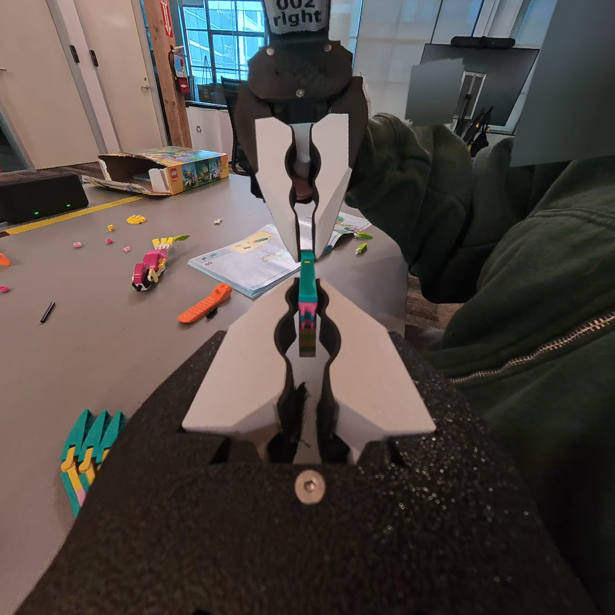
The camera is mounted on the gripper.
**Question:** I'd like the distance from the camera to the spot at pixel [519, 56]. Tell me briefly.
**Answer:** Roughly 391.6 cm from the viewpoint.

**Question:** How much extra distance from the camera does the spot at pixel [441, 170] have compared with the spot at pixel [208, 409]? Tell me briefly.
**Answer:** Roughly 22.1 cm.

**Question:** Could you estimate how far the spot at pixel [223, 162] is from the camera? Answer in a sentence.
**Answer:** The camera is 75.6 cm from the spot at pixel [223, 162].

